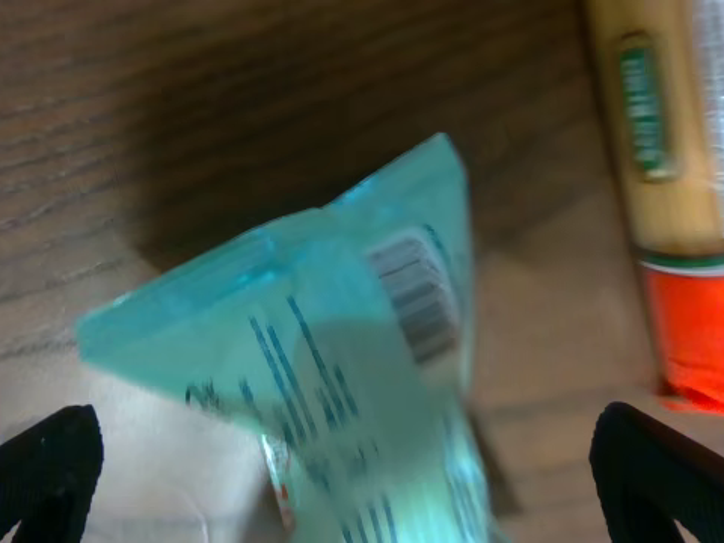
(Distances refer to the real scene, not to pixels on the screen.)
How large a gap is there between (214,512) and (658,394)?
5.37 inches

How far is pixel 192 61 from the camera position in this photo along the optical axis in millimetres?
107

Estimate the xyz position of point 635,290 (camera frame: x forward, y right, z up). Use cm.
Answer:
(14.1, 7.8, -0.5)

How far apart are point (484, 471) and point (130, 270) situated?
0.378 feet

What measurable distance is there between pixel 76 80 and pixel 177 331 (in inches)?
2.42

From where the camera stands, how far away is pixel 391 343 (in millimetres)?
90

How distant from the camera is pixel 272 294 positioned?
0.09m

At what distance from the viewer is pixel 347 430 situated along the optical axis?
0.276 feet

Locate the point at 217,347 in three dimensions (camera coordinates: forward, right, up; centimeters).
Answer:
(8.7, -2.6, -1.4)

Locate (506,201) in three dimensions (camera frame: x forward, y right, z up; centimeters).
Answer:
(12.8, 3.7, 1.8)

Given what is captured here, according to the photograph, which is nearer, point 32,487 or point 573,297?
point 32,487

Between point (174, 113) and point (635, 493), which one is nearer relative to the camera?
point (635, 493)

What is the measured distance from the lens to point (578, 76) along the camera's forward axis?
12.3 cm

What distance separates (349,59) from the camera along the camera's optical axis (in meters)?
0.11

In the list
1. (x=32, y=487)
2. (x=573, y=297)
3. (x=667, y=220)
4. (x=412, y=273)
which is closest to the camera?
(x=32, y=487)

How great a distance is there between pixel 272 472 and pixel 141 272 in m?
0.06

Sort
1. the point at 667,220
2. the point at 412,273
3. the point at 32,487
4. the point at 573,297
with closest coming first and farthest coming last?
1. the point at 32,487
2. the point at 412,273
3. the point at 667,220
4. the point at 573,297

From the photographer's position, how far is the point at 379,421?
8.6cm

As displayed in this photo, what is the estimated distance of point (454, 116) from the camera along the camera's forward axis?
4.73 inches

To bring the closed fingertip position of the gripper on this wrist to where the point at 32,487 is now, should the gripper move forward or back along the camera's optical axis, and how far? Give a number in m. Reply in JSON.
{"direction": "back", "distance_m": 0.026}

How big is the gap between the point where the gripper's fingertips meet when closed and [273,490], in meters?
0.06

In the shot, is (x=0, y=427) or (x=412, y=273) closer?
(x=412, y=273)

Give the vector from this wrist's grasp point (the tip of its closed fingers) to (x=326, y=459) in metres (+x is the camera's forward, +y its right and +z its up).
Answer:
(-0.013, -0.003, 0.003)

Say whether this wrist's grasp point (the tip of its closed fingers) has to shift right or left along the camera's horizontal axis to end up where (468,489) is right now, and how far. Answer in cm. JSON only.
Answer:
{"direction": "right", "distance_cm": 2.4}

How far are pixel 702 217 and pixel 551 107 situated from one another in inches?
1.69

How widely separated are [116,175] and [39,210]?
0.063 feet

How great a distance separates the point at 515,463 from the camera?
0.489 ft
